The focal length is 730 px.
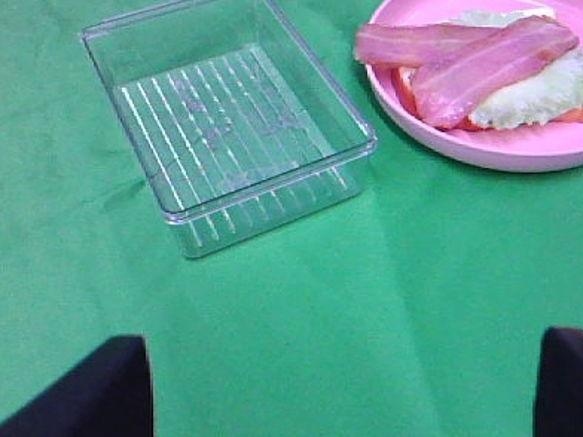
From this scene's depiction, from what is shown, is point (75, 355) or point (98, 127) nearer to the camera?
point (75, 355)

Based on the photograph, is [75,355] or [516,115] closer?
[75,355]

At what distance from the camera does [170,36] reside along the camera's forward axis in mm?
536

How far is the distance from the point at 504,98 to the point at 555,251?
11.1cm

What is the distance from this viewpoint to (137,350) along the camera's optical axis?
115 mm

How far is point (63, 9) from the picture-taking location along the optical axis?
605mm

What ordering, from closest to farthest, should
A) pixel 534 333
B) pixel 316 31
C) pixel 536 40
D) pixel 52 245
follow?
pixel 534 333, pixel 52 245, pixel 536 40, pixel 316 31

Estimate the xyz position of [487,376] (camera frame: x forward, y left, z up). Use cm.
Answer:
(38.3, -10.3, -8.3)

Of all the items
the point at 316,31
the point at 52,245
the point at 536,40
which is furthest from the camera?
the point at 316,31

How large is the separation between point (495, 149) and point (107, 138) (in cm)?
25.9

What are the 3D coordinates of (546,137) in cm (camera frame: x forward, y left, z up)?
(48.1, -17.1, 5.4)

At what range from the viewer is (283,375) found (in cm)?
39.1

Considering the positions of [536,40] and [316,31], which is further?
[316,31]

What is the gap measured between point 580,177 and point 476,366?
0.158 meters

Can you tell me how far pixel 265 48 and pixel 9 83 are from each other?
18.7cm

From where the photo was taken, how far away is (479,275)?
1.387 ft

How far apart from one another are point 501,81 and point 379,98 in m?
0.082

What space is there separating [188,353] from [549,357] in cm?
31.0

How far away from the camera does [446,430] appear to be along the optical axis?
36.7 centimetres

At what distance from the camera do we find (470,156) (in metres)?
0.458

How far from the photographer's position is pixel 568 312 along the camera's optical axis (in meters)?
0.404

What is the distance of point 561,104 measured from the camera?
478 mm

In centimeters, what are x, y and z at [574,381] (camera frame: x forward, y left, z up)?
(10.2, -4.0, -2.3)
